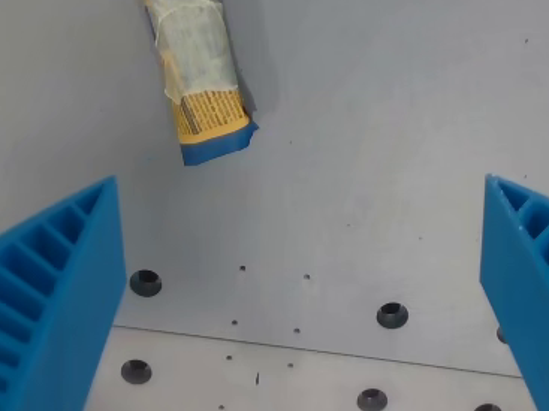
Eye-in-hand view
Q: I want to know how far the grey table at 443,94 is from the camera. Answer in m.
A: 0.46 m.
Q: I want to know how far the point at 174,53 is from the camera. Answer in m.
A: 0.42 m.
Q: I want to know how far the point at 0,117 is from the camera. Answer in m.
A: 0.46 m.
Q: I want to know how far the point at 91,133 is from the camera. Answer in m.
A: 0.47 m.
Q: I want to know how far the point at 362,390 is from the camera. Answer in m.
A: 0.54 m.
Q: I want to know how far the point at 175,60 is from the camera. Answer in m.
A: 0.42 m.
